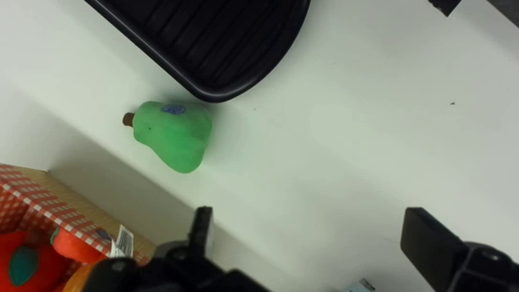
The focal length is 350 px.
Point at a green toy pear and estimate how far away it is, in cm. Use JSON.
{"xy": [174, 134], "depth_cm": 32.9}
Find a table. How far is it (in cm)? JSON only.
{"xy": [361, 158], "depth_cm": 37.6}
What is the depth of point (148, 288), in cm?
11.0
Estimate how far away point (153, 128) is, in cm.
33.7
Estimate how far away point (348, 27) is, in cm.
35.4
